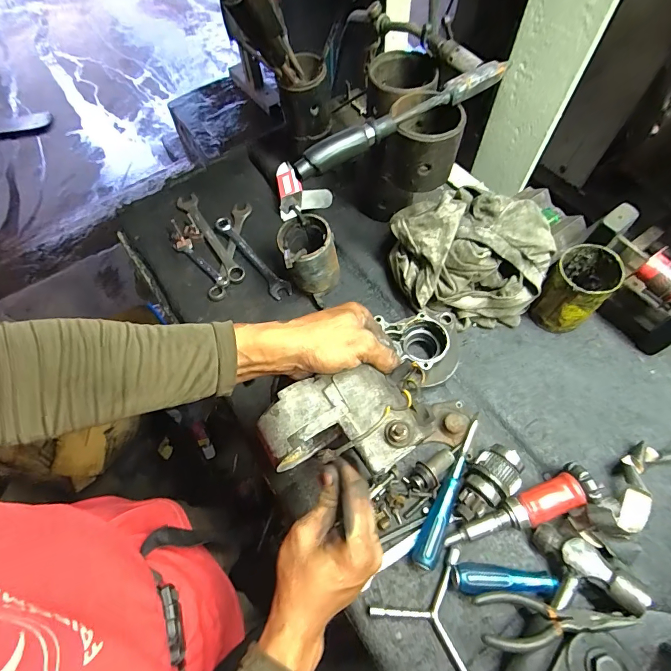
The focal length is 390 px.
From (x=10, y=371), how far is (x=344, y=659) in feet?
4.057

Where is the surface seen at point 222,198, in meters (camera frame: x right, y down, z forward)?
(-0.217, -0.264, 0.747)

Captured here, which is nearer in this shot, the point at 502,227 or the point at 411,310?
the point at 502,227

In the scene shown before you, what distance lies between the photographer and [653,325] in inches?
20.60

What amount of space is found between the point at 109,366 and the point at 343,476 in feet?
0.685

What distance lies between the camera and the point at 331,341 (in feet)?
1.088

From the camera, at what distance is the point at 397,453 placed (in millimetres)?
326

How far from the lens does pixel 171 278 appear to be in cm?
67.3

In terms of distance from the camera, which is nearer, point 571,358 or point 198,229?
point 571,358

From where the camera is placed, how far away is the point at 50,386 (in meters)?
0.278

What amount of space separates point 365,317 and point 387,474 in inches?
8.98

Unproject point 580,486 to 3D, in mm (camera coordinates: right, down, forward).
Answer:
(277, 171, 440)

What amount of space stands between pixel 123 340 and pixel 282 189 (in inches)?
19.48

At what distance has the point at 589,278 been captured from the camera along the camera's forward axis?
0.539 metres

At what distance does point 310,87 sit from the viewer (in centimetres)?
58.9

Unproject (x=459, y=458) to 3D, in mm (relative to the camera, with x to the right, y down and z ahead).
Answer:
(155, 155, 488)

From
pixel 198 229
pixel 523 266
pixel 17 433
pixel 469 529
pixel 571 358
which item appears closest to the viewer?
pixel 17 433

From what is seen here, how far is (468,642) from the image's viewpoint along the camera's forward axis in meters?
0.417

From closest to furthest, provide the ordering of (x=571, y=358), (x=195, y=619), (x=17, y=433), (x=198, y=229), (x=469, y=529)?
(x=17, y=433) → (x=195, y=619) → (x=469, y=529) → (x=571, y=358) → (x=198, y=229)

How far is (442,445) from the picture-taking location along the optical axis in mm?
511

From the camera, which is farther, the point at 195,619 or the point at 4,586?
the point at 195,619

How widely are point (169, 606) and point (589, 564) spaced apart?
41.7 centimetres

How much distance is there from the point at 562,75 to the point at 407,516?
0.696 m
